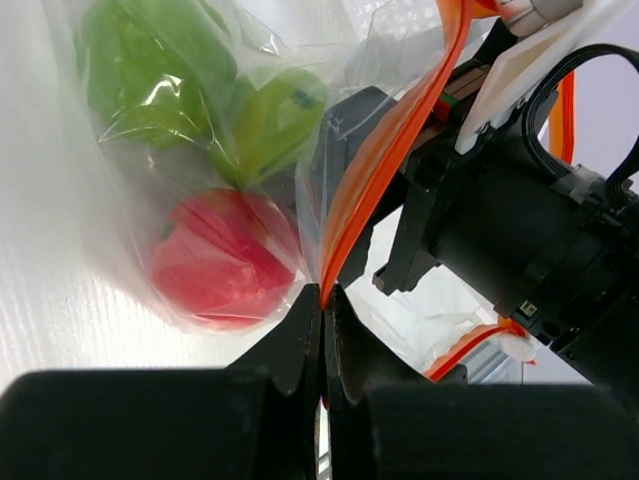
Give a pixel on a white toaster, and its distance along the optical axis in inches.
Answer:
no white toaster in view
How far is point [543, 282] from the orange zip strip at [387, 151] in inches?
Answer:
about 2.6 in
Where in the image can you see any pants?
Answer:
not found
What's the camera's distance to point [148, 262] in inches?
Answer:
about 10.0 in
